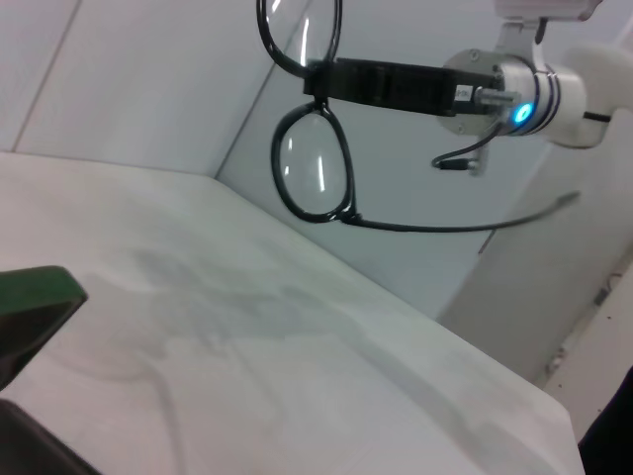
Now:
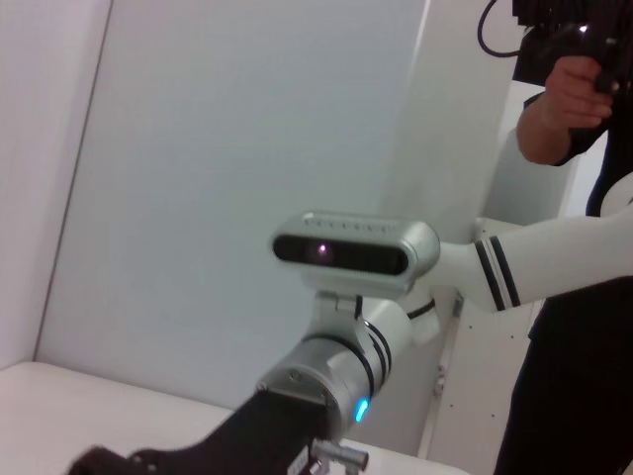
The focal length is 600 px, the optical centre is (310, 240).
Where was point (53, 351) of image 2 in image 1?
[231, 177]
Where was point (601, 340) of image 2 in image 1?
out of view
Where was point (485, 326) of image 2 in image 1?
[626, 322]
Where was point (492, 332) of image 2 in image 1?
[631, 330]
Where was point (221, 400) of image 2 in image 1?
[353, 262]
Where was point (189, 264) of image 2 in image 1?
[363, 135]
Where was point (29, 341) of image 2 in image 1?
[215, 161]
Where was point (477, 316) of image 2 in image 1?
[621, 310]
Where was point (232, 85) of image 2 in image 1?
out of view
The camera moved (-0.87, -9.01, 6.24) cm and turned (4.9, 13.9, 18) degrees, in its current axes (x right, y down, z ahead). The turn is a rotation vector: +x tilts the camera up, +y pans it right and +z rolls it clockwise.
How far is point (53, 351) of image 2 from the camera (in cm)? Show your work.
In image 1: (231, 177)
Lens distortion: small
With the camera's turn undone = (231, 177) rotated by (-4.9, -13.9, -18) degrees = (69, 278)
Parallax in y = 278 − 351 = -73 px
Pixels from centre = 278 − 240 = 38 px
Depth = (focal length × move down − pixels from centre × move ahead) / parallax = (600 × (-9.01) − 38 × 6.24) / (-73) = (-5406 − 237.12) / (-73) = -5643.12 / (-73) = 77.3 cm
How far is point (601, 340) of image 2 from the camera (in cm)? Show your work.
In image 1: out of view, so can't triangulate
Depth by eye ≈ 91.7 cm
